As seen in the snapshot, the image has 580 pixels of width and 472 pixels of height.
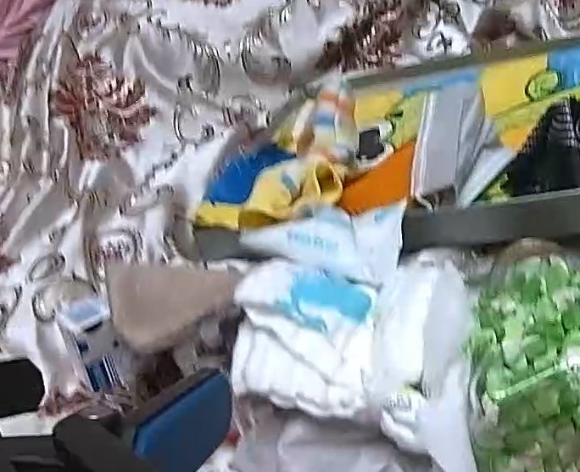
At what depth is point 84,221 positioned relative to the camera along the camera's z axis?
681mm

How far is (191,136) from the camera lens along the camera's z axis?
31.68 inches

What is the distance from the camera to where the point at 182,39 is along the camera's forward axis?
0.887 m

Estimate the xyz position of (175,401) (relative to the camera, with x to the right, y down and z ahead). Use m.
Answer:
(-0.022, 0.029, 0.112)

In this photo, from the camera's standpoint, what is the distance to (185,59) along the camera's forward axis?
859 millimetres

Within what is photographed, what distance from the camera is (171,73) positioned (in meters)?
0.862

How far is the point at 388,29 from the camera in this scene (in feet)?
2.889

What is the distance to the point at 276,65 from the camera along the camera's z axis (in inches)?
33.00

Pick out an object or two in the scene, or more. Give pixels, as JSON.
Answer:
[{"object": "green patterned bag", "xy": [564, 376]}, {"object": "grey box", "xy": [530, 221]}]

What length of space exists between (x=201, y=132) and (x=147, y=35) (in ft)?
0.677

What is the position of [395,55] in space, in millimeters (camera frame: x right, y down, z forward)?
(146, -264, 890)

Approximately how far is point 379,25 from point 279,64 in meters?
0.166

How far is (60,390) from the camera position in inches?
17.48
